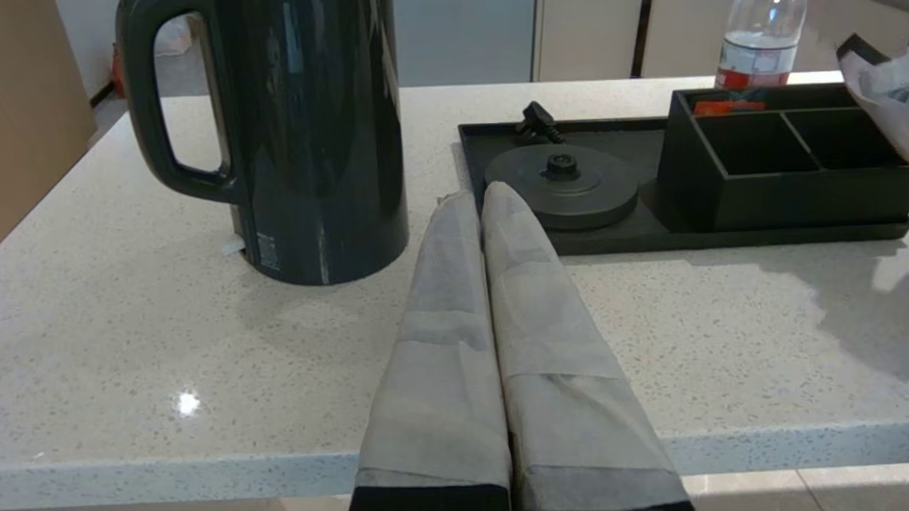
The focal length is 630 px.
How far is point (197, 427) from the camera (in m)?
0.383
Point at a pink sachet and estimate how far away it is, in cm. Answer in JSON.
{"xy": [887, 98], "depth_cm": 48.6}
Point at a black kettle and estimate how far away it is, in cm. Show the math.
Location: (305, 104)
Endpoints: (132, 124), (398, 110)
Size in the image = √((398 - 132)² + (124 - 110)²) = 266 px
Physical size ≈ 18.1 cm
Depth = focal length · physical size / size in the image = 630 · 18.1 / 266 = 42.9 cm
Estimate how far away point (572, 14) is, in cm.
209.4
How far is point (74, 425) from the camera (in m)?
0.391
